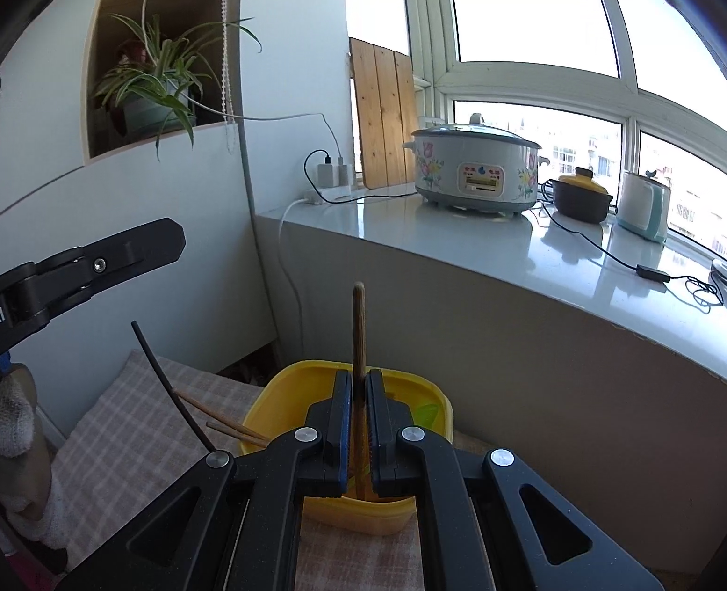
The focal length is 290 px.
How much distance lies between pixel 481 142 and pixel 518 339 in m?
0.32

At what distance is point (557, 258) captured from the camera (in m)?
0.30

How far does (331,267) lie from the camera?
1.402 ft

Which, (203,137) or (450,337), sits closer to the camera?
(450,337)

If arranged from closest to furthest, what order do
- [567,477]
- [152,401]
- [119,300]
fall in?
[567,477] < [152,401] < [119,300]

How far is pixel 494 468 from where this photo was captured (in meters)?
0.06

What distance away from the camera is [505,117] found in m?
0.76

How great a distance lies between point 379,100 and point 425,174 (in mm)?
351

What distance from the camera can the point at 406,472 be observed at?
0.214ft

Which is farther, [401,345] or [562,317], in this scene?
[401,345]

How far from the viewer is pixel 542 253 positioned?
0.32m

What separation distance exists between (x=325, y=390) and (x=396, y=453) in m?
0.18

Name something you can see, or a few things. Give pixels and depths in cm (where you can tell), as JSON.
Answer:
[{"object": "yellow plastic tub", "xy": [280, 390], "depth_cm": 22.0}, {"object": "yellow lid", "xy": [582, 182], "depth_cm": 46.4}, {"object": "power strip", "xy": [331, 194], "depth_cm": 59.0}, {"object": "brown wooden chopstick", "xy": [359, 330], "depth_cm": 11.3}, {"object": "thin black stick", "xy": [166, 382]}, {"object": "pink checked cloth", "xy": [130, 404], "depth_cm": 32.5}]

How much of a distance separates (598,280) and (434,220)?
266 millimetres

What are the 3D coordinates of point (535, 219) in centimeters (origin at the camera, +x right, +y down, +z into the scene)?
(33.1, -14.9, 47.2)

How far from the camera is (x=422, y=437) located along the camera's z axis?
0.07 meters

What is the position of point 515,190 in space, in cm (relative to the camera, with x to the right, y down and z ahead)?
(26.2, -18.1, 42.2)

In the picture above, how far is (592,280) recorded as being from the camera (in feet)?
0.82
